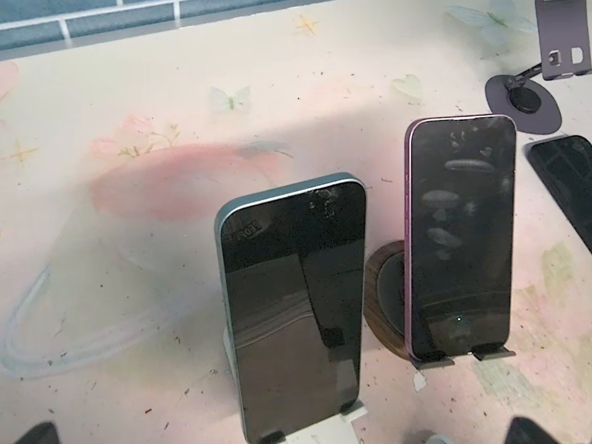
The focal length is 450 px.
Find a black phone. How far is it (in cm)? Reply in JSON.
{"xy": [461, 150], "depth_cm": 26.7}
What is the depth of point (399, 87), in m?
0.478
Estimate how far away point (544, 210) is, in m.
0.415
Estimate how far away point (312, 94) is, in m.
0.456
